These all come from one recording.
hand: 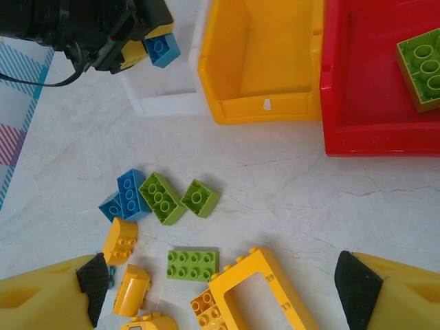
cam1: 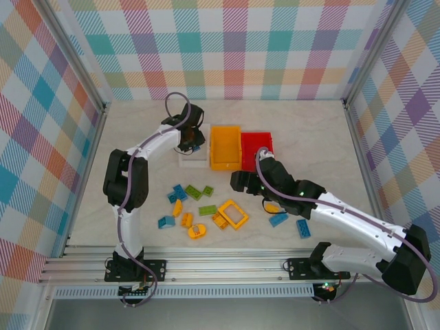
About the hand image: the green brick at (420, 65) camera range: 0.226 meters
